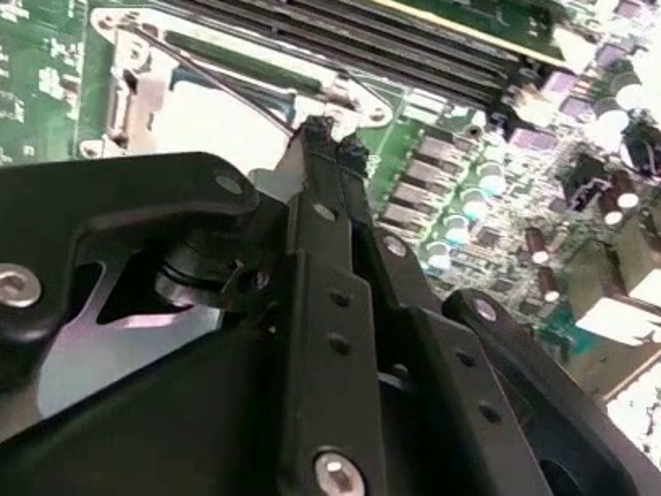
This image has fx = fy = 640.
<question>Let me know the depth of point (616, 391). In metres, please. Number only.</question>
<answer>0.244</answer>
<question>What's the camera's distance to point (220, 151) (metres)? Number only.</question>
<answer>0.221</answer>
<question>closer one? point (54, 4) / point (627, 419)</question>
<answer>point (54, 4)</answer>
